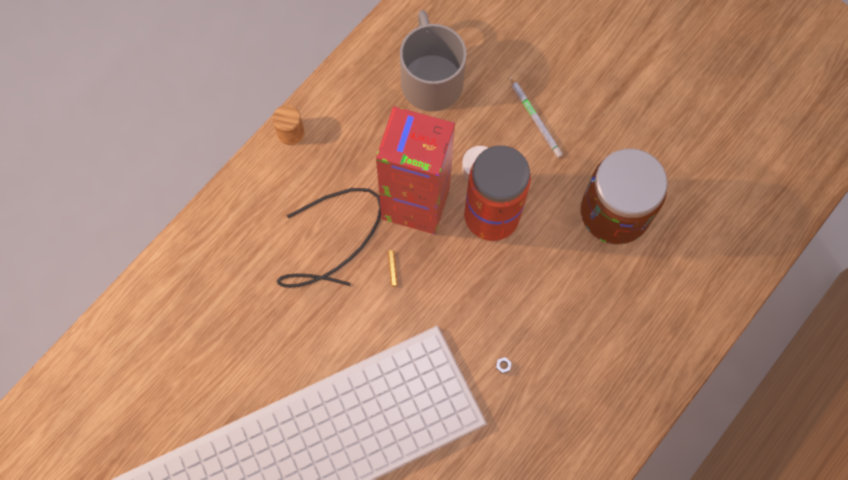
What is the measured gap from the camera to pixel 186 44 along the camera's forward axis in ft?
6.953

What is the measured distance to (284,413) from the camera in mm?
1199

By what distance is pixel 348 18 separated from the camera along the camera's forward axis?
7.021 ft

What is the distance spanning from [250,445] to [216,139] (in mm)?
991

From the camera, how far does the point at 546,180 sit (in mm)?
1307

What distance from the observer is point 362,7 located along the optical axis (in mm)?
2148

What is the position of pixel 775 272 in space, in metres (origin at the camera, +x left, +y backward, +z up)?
(-0.429, -1.272, -0.040)

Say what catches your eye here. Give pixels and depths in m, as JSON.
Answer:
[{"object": "cylinder", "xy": [288, 124], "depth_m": 1.275}, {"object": "pencil", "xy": [536, 119], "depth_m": 1.324}]

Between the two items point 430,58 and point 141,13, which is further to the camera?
point 141,13

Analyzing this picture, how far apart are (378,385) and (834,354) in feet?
2.344

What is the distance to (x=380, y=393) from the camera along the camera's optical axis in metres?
1.209

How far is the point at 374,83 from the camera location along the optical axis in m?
1.346

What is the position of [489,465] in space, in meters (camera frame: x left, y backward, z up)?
(-0.075, -1.199, -0.260)

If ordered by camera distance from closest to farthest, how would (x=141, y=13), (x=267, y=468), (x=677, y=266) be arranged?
(x=267, y=468), (x=677, y=266), (x=141, y=13)

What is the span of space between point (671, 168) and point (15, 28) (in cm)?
144.8

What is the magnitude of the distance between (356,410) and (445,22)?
52.5 centimetres

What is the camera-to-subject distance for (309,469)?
118.0 centimetres
